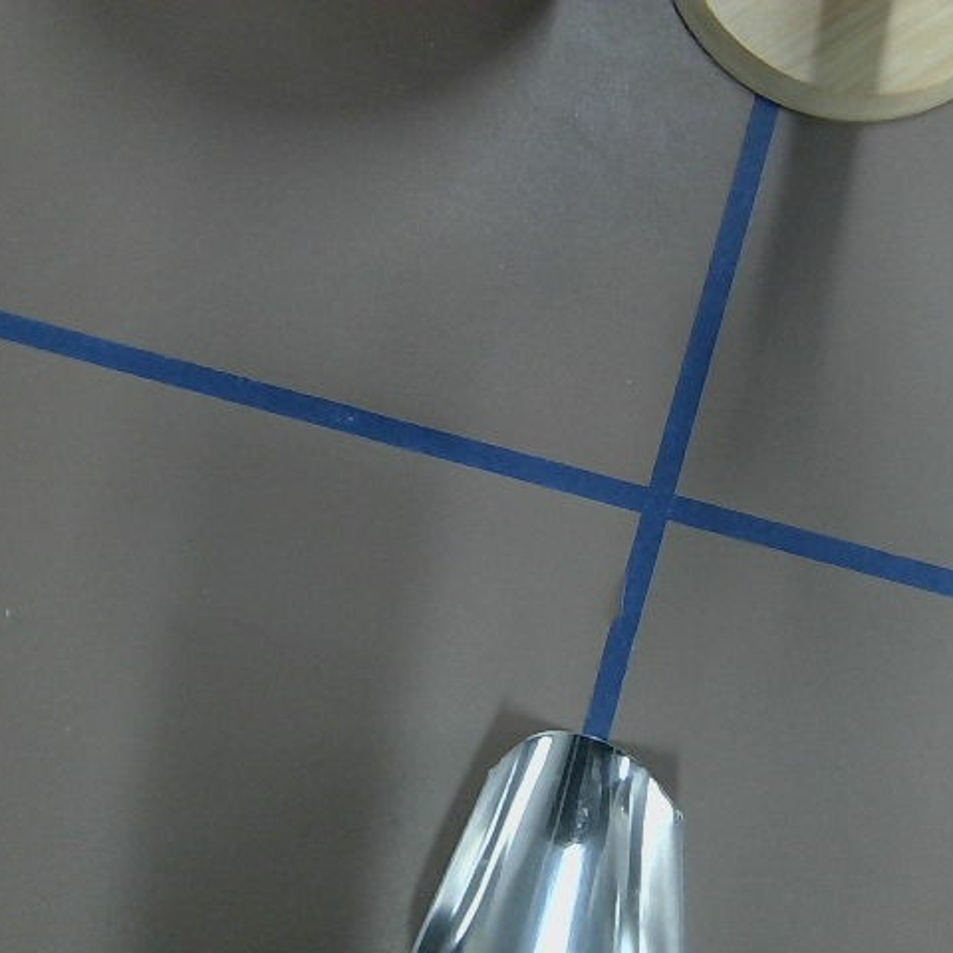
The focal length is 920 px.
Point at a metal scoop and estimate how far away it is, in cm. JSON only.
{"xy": [566, 864], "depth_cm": 31.5}
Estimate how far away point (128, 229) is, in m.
0.339
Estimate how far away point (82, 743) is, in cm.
33.2
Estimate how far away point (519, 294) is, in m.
0.341
